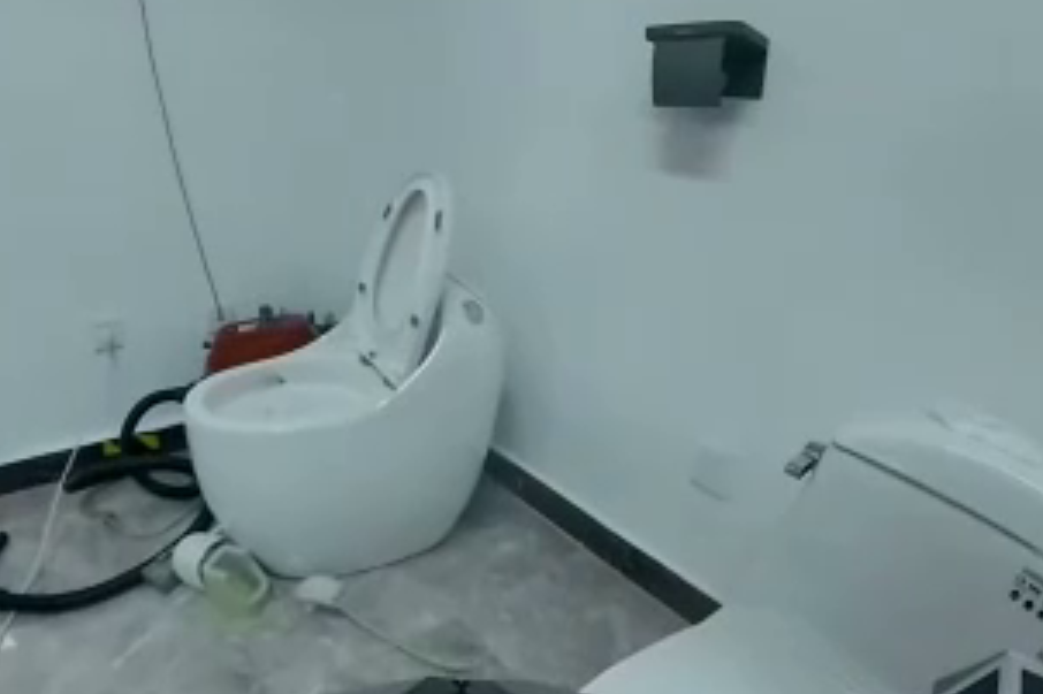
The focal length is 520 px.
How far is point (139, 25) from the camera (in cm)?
108.5
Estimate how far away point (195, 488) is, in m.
1.401
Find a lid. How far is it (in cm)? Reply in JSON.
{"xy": [395, 281], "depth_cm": 116.7}
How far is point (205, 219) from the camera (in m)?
1.406
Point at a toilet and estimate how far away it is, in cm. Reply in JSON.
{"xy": [340, 450], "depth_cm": 96.1}
